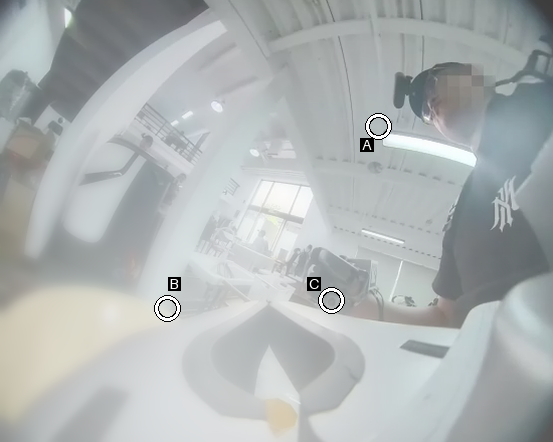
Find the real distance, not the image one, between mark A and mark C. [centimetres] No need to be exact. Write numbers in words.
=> two hundred four centimetres
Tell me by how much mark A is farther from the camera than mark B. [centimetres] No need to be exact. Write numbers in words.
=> sixty centimetres
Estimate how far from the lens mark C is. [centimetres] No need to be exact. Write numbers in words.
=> twenty-eight centimetres
